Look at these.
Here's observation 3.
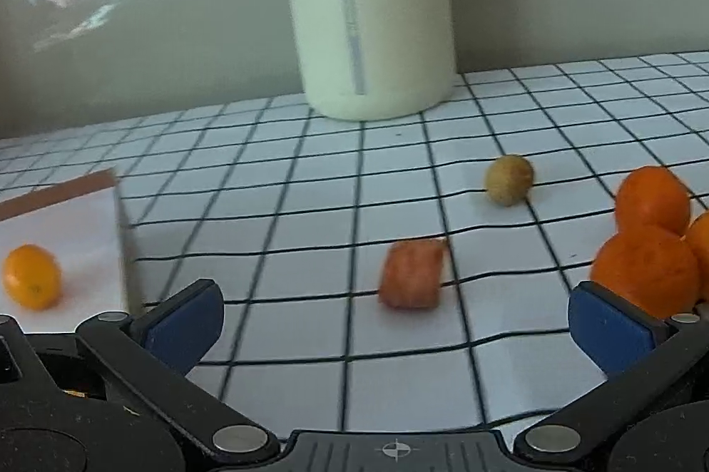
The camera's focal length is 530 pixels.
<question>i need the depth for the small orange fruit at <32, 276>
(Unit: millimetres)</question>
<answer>Around 212 mm.</answer>
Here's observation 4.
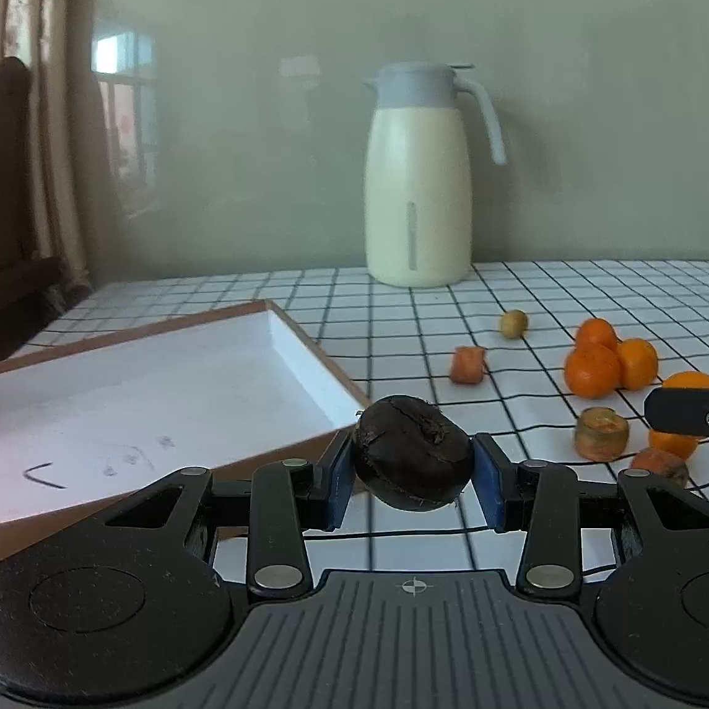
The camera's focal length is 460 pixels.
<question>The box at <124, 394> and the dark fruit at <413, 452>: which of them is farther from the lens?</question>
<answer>The box.</answer>
